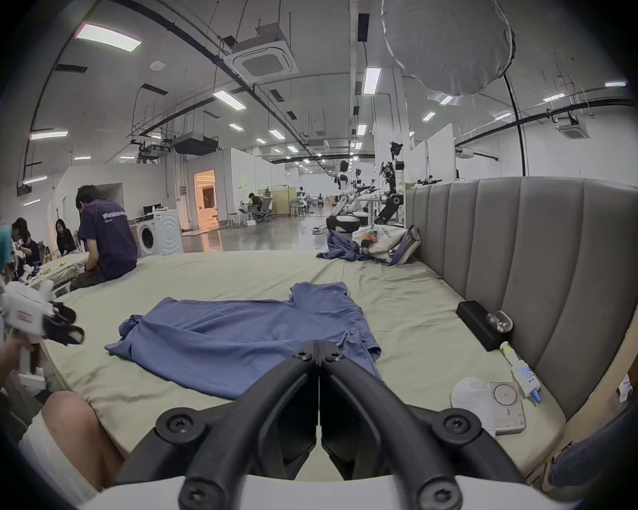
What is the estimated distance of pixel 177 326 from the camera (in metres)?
0.42

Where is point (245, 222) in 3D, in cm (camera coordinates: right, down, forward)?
(-247.7, -110.3, 643.5)

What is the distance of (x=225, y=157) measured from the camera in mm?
6360

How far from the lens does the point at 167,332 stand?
379mm

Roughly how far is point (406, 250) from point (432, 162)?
8.862ft

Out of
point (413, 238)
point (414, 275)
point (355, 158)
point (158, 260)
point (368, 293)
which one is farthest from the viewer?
point (355, 158)

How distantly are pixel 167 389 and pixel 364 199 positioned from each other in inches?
155.35

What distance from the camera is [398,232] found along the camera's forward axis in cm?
89.8

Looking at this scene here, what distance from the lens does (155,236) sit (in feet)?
7.92

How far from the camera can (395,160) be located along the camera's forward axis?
7.224 ft

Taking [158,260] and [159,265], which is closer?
[159,265]

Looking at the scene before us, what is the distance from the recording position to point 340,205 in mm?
4215

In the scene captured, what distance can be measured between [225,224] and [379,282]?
24.581ft

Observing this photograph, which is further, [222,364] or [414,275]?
[414,275]

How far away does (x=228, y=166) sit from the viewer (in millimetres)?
6437

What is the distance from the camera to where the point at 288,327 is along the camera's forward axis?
440mm

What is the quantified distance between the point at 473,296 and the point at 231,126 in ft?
28.18

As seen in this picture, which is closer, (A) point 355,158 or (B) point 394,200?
(B) point 394,200

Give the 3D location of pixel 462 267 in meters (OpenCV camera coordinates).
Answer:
(0.434, 0.036, 0.506)

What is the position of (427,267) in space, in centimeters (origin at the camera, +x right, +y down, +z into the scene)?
(43.5, 4.9, 73.0)

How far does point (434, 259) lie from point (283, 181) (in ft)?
25.18

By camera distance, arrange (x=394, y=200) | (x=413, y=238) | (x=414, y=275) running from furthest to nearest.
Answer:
(x=394, y=200) > (x=413, y=238) > (x=414, y=275)

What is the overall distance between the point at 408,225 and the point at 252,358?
951 millimetres
